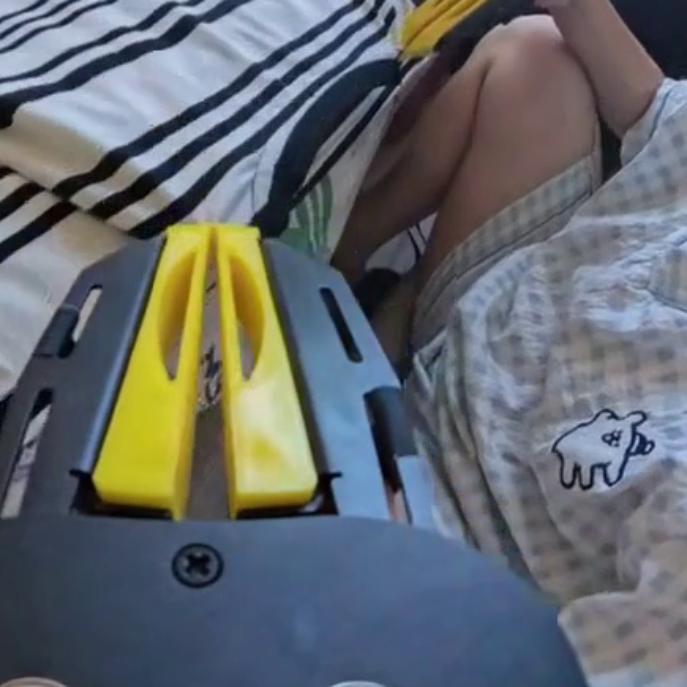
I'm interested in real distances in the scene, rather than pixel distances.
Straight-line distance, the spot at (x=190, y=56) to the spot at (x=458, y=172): 0.389 m.
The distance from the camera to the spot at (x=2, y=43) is 0.162 m.
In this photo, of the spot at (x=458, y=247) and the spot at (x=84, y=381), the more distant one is the spot at (x=458, y=247).
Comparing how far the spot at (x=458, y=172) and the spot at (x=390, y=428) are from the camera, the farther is the spot at (x=458, y=172).
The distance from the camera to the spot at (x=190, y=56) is 0.211 m.
